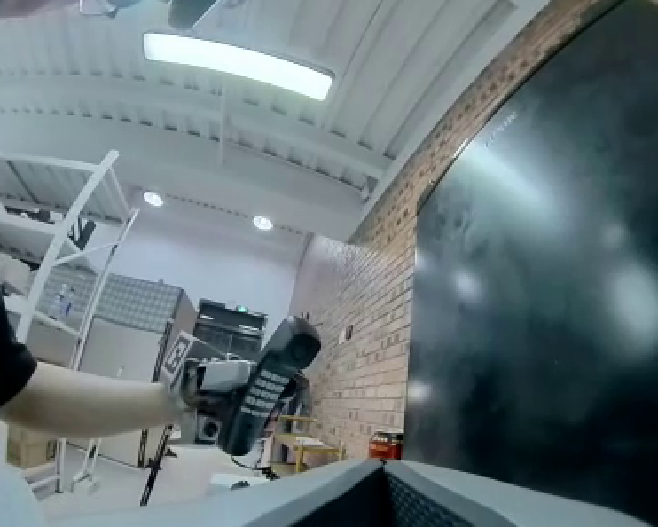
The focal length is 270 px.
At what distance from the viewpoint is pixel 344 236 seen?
260.9cm

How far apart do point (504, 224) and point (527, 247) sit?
4.1 cm

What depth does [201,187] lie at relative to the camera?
2435 mm

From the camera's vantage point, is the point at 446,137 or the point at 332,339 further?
the point at 332,339

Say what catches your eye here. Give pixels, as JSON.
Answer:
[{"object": "held handset", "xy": [261, 380]}]

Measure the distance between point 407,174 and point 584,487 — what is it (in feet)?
5.679

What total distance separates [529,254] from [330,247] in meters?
3.128

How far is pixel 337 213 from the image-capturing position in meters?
2.354

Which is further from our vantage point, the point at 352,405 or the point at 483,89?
the point at 352,405

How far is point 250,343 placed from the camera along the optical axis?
5521 millimetres

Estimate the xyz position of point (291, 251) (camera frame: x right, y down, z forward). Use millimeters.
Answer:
(-725, -246, 5431)

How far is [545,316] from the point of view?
0.135m

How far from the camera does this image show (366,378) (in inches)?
49.55

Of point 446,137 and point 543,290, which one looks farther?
point 446,137

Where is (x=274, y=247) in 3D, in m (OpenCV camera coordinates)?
(-1.052, -0.315, 5.352)

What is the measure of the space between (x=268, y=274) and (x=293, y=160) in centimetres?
304.8

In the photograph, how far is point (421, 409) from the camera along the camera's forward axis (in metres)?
0.244

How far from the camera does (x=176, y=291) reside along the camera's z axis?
2606mm
